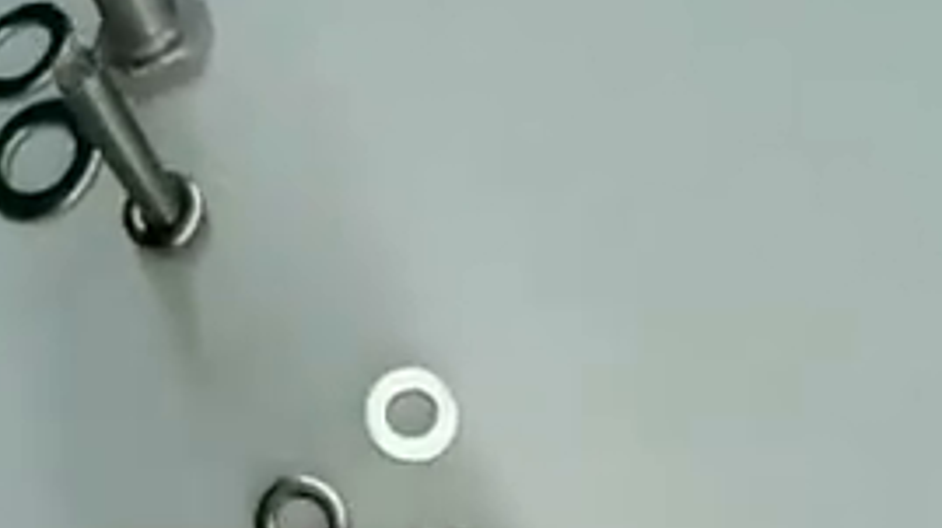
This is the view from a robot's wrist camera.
[INFO] the washer seen at (407, 382) grasp width: 19mm
[INFO] depth of the washer seen at (407, 382): 152mm
